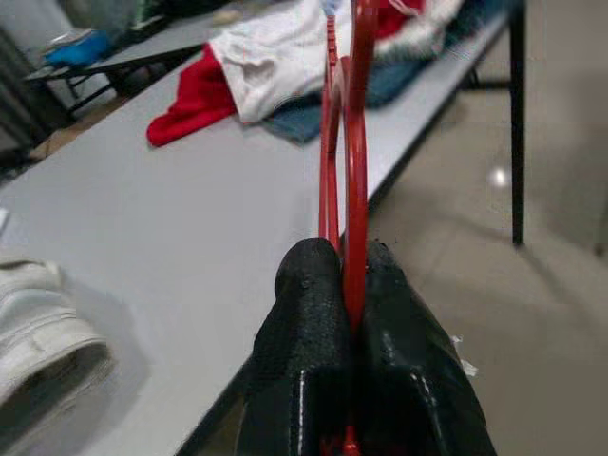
What's the range from the camera to the spot at pixel <306, 192> (centimeters)?
=> 34.7
Distance of the spot at pixel <47, 337> from the lens (centimeters)?
=> 22.0
At what distance from the camera does the spot at pixel <69, 410> appear (centimeters)?
=> 25.4
The spot at pixel <396, 80> — depth (centimeters)?
=> 40.4
What is the depth value of the spot at pixel <319, 29> (centimeters)?
=> 49.0
